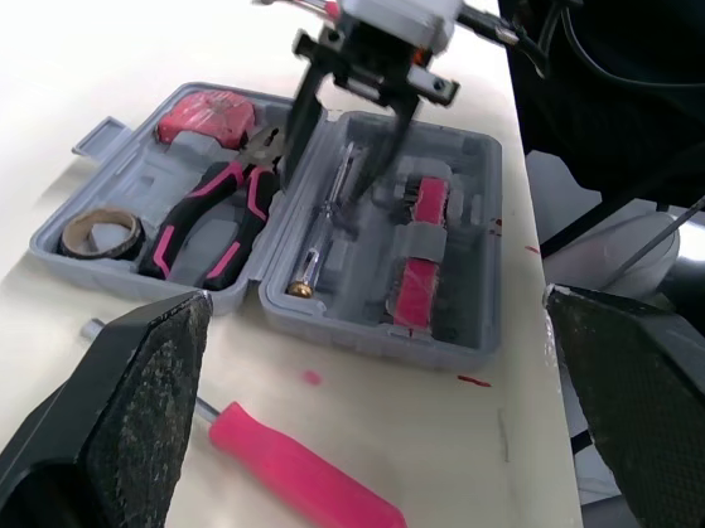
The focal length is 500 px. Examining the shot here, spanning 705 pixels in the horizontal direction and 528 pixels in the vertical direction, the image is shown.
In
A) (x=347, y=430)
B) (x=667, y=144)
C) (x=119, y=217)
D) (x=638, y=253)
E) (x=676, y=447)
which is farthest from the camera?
(x=667, y=144)

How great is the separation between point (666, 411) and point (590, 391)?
0.020m

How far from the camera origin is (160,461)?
0.073m

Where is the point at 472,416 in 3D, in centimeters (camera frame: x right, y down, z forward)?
(5.5, 7.0, 22.8)

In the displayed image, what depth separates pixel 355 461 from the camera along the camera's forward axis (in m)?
0.208

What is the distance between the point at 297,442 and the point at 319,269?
9.8 cm

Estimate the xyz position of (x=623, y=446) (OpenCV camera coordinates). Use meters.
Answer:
(0.043, 0.029, 0.079)

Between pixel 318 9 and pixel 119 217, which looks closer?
pixel 119 217

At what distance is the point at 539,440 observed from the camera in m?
0.225

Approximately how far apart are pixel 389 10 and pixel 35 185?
247 millimetres

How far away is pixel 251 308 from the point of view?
0.827 feet

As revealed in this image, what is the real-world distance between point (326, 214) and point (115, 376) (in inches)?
9.22

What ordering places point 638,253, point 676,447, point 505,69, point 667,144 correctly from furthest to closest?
1. point 667,144
2. point 505,69
3. point 638,253
4. point 676,447

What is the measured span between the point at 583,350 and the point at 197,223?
0.760 feet

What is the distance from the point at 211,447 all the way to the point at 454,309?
0.442 ft

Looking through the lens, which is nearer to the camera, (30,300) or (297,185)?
(30,300)

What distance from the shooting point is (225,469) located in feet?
0.647

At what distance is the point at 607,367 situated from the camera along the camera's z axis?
8.4 cm

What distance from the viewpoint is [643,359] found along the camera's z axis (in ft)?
0.243

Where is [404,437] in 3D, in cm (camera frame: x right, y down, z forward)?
(2.3, 7.6, 21.7)

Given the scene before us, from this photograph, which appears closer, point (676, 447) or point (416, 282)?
point (676, 447)

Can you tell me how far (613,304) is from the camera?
3.35 inches

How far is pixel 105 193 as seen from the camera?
0.942ft
